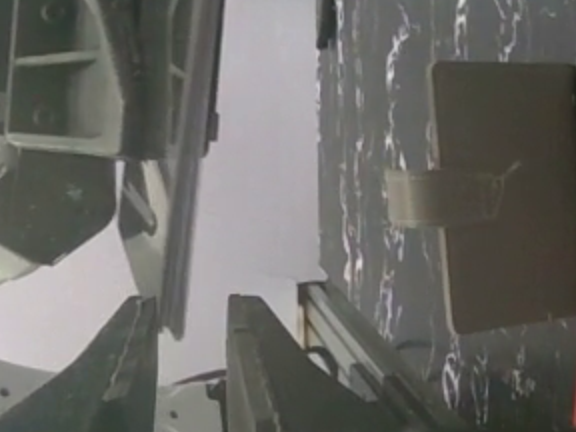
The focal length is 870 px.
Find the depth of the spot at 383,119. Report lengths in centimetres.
Approx. 65 centimetres

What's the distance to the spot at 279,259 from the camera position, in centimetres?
Approx. 97 centimetres

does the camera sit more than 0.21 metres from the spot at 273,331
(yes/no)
No

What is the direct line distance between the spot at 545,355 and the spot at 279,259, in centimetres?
Approx. 56 centimetres

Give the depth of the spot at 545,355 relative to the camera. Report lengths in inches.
Approx. 16 inches

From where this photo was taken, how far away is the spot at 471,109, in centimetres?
Approx. 35 centimetres

